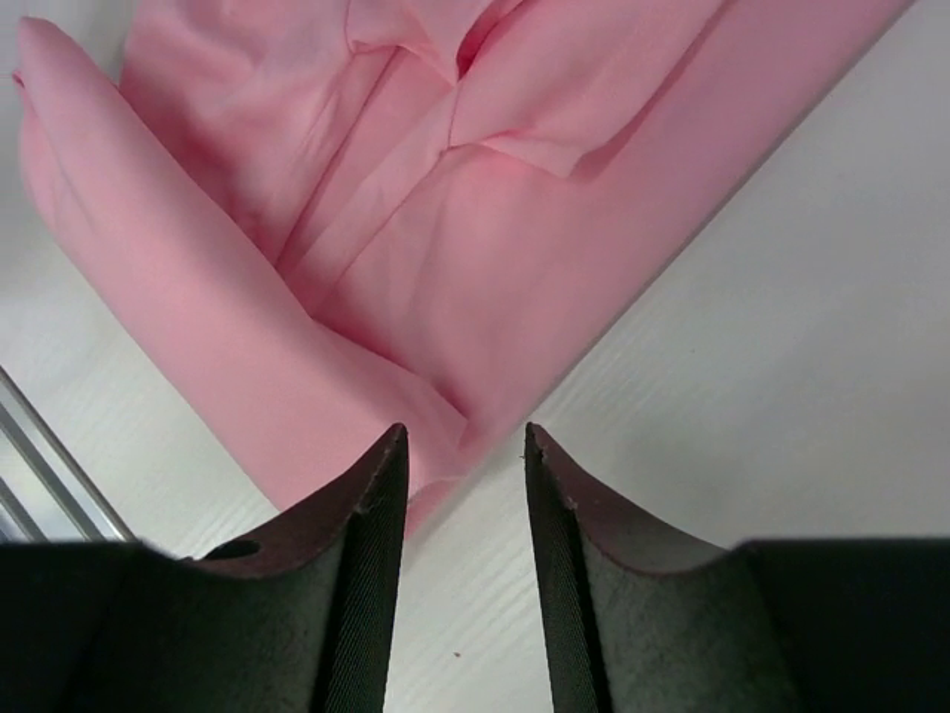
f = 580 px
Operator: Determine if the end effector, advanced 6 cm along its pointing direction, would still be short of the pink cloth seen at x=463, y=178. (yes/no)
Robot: yes
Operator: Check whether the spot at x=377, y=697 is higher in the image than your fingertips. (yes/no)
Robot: no
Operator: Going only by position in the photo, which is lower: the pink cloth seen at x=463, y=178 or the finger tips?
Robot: the finger tips
